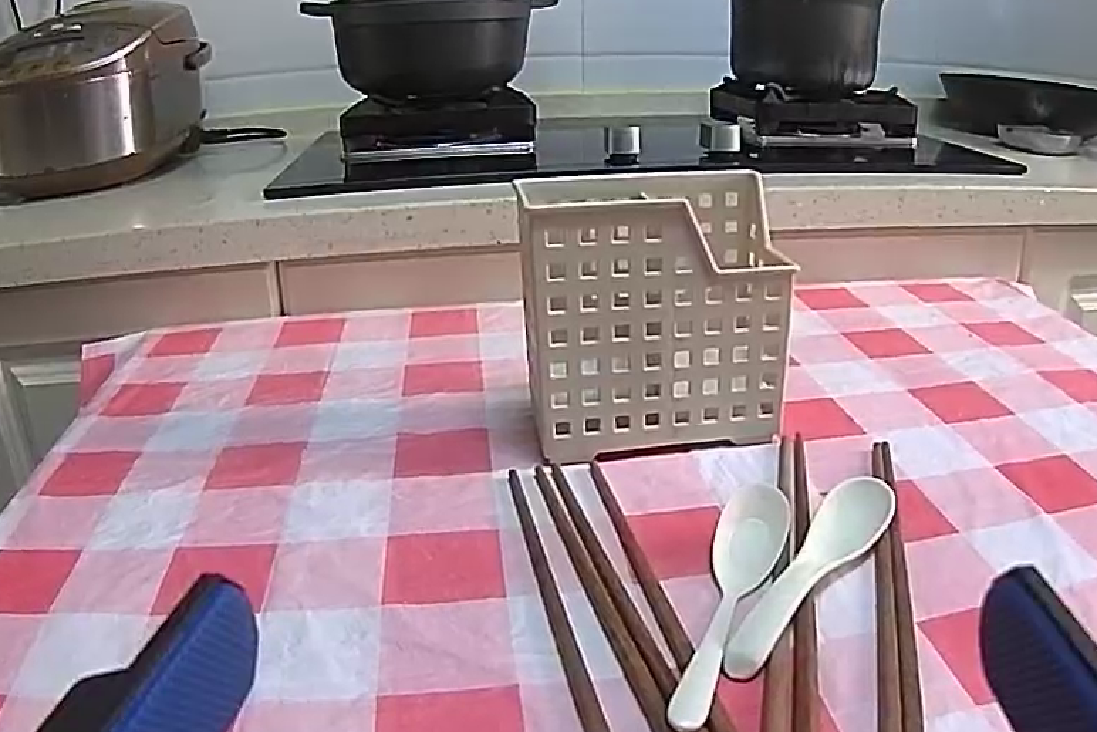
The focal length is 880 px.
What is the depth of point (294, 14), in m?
1.181
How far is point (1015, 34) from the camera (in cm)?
140.8
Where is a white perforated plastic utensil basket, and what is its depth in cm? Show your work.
Location: (660, 289)
Endpoints: (526, 323), (790, 303)
Size in pixels = √((790 − 526)² + (323 − 303)²) = 265 px
True size ≈ 14.6 cm
Distance = focal length × true size ÷ size in pixels = 880 × 14.6 ÷ 265 = 48.5 cm
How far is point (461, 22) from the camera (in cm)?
88.9
